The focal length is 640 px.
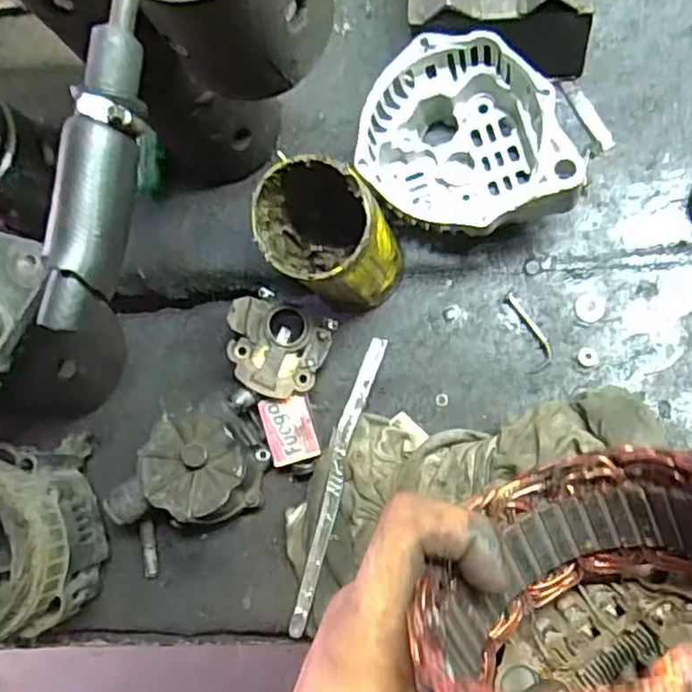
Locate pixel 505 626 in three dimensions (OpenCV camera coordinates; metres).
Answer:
(0.062, 0.109, 0.229)

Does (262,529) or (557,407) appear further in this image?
(262,529)

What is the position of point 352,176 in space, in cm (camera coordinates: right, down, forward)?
(0.8, -9.7, 41.3)

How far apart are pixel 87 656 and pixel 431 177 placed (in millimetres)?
1362

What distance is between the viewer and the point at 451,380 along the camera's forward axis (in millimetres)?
490

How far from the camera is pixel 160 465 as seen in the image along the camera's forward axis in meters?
0.486

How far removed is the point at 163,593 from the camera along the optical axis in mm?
527

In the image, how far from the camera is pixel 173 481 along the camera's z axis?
480 millimetres

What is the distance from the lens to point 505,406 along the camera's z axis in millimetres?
475

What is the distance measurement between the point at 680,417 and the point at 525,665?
0.276 metres

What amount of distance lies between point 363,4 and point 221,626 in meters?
0.507

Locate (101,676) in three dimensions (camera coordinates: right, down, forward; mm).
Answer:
(-535, 738, 1403)

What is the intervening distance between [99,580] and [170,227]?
296 millimetres

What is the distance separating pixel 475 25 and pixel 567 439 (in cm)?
27.9

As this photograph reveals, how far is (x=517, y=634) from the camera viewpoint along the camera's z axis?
0.248 metres

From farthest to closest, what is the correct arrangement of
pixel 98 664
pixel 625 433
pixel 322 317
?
pixel 98 664, pixel 322 317, pixel 625 433

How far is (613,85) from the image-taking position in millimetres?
496

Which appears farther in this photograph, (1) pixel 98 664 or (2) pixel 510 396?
(1) pixel 98 664

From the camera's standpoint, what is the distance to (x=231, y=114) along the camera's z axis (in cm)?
49.7

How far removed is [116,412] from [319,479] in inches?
7.41

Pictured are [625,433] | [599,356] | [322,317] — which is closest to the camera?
[625,433]

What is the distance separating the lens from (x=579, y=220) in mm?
482

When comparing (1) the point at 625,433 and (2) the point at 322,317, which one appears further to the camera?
(2) the point at 322,317
